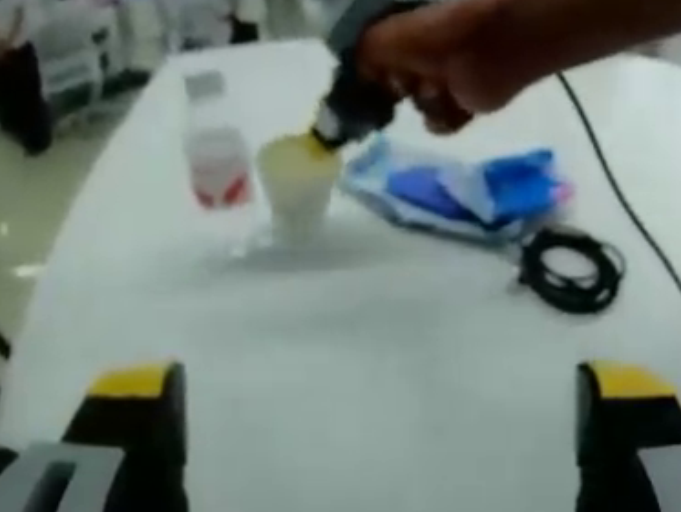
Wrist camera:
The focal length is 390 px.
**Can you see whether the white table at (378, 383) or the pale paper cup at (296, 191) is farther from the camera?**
the pale paper cup

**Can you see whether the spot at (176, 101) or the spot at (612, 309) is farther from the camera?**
the spot at (176, 101)

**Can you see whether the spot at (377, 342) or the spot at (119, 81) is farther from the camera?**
the spot at (119, 81)

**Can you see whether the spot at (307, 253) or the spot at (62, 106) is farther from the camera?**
the spot at (62, 106)

